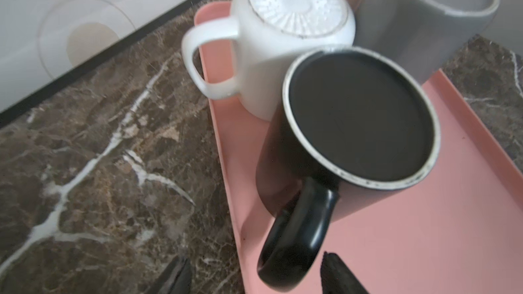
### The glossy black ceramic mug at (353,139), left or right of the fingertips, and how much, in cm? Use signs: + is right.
+4.5

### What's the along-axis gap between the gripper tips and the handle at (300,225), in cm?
0.8

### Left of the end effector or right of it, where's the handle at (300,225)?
right

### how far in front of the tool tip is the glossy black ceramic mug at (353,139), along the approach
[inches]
1.1

